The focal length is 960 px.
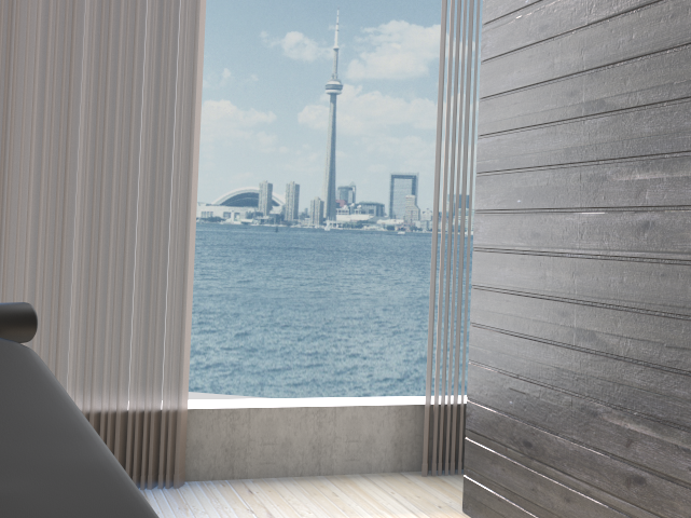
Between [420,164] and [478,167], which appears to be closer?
[478,167]

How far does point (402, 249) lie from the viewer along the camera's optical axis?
32.7 meters

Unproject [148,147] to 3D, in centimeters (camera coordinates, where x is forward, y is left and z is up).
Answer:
(332, 69, 39)

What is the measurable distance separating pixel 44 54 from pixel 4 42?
131 mm

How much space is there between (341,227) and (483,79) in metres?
29.9

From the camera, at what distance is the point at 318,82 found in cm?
3317

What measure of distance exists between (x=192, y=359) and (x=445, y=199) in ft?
103

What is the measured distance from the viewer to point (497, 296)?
3055mm

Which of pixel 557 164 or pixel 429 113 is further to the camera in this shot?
pixel 429 113

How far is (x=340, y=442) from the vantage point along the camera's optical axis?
3674mm

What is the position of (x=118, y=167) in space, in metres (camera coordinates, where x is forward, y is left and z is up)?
(3.31, 0.79, 0.32)

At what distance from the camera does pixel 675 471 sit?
2.22m

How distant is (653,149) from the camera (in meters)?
2.31

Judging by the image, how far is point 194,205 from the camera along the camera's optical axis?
134 inches

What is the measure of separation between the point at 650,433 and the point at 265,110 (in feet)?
105

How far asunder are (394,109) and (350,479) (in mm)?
29716

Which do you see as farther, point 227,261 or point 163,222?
point 227,261

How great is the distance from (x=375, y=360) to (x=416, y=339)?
161cm

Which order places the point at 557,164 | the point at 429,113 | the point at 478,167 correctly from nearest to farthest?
1. the point at 557,164
2. the point at 478,167
3. the point at 429,113

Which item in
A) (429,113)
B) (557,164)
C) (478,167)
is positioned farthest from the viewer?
(429,113)

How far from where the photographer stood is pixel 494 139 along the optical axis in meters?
3.10

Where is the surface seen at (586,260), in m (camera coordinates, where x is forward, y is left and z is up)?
(2.58, -0.65, 0.00)

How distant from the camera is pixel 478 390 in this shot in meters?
3.17
